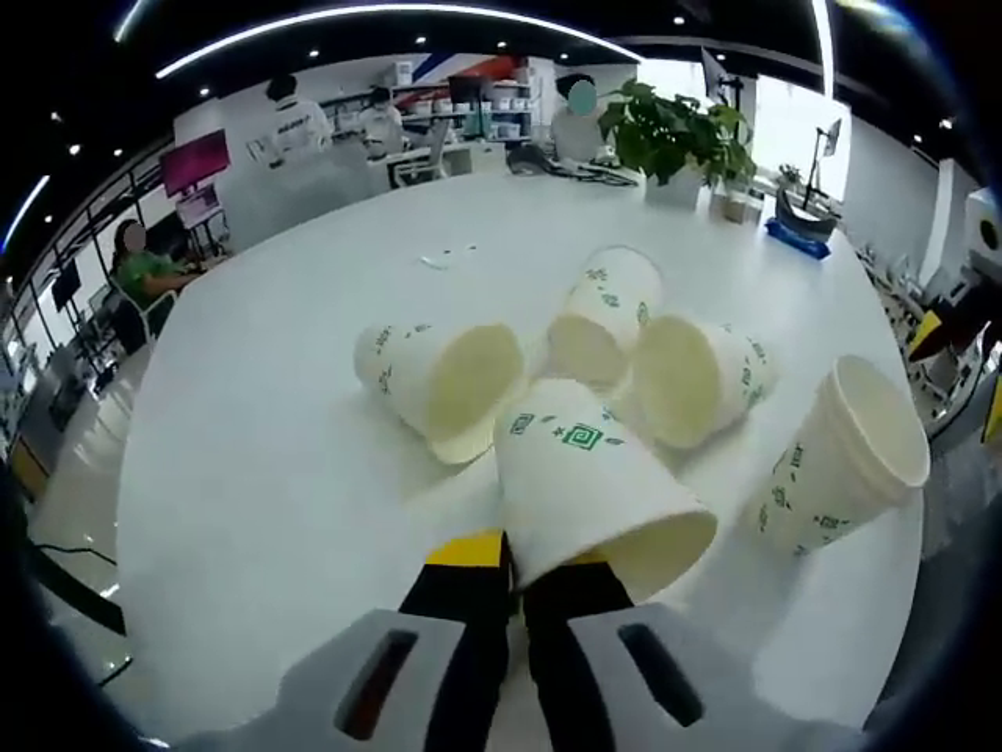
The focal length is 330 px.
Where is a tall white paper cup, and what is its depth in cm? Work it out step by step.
Pixel: (614, 298)
Edges: (568, 297), (638, 333)
Size in the image = √((638 − 568)² + (333 − 297)²) = 79 px
Physical size ≈ 4.8 cm
Distance from the camera = focal length × physical size / size in the image = 330 × 4.8 / 79 = 20.1 cm
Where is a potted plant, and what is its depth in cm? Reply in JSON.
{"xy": [686, 148], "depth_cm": 50.9}
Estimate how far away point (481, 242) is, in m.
0.418
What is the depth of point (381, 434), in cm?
19.5
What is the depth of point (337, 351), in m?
0.259
